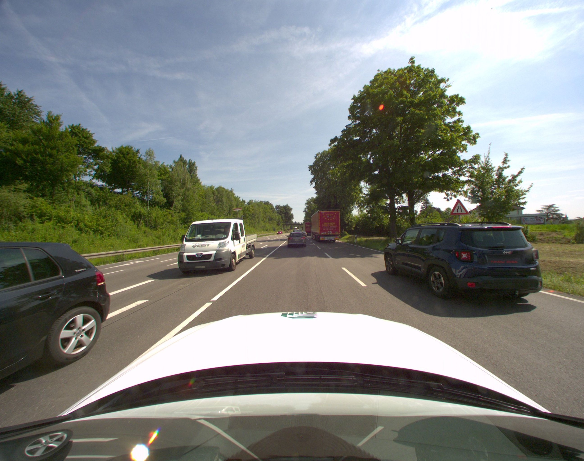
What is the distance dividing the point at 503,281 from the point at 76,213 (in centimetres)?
3600

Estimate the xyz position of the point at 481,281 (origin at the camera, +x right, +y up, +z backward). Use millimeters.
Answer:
(3199, -891, -3763)

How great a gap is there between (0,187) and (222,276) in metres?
27.5

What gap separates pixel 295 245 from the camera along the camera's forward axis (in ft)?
63.3

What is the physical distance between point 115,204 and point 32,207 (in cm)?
1036

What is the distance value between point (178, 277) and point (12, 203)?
62.2 feet

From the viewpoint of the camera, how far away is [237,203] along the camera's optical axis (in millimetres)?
72215

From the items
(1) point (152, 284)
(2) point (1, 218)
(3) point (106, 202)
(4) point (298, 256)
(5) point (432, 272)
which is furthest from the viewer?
(3) point (106, 202)

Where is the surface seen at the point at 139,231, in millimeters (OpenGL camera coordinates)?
(-20451, -288, -28480)

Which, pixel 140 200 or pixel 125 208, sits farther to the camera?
pixel 140 200

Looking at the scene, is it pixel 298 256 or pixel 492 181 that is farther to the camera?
pixel 492 181

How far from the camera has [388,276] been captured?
704cm

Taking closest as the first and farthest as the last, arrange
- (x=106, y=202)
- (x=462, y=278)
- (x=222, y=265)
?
(x=462, y=278) → (x=222, y=265) → (x=106, y=202)

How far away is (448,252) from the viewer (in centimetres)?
454

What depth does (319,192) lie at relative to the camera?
44245 millimetres

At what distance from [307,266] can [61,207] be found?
28.0 m

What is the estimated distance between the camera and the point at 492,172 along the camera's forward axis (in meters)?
15.3

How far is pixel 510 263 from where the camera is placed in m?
3.76

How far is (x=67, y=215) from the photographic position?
2015 cm

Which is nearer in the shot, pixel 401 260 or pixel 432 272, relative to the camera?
pixel 432 272

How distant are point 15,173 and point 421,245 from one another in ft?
107

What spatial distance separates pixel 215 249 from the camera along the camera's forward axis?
808 centimetres

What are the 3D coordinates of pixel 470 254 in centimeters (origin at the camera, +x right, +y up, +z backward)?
(317, -45, -397)
